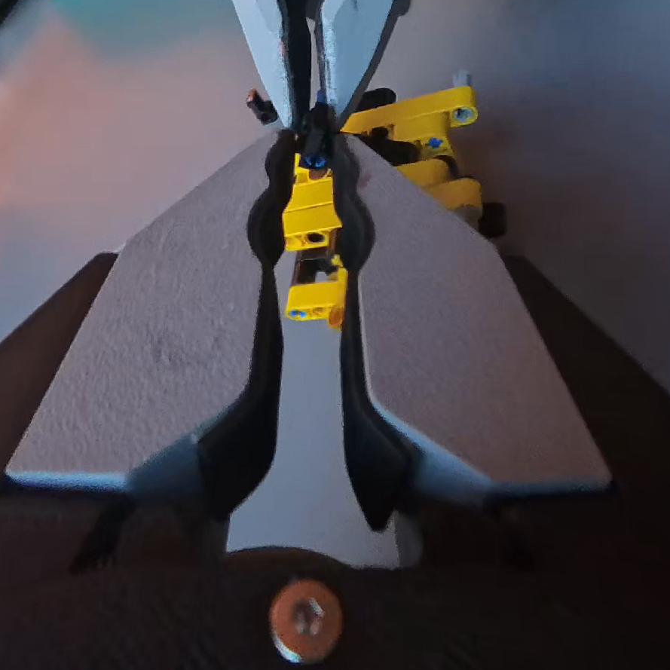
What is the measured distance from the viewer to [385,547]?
178mm

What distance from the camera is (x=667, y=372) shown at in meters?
0.164

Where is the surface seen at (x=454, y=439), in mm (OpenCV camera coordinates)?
(13, 11, 73)

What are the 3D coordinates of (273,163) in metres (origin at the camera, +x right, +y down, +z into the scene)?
(-0.012, -0.034, 0.115)

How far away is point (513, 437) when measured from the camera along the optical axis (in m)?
0.074

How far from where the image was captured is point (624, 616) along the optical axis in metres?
0.062

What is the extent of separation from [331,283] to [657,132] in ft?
0.392

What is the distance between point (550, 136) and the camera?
20.4cm

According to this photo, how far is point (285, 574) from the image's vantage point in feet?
0.195

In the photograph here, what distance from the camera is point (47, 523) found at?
0.214 ft

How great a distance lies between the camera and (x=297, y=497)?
0.633 feet

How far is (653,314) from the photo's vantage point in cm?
17.0

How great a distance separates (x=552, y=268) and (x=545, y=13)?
0.119 metres

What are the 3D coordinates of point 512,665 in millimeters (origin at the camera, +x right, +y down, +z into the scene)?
(14, 25, 55)
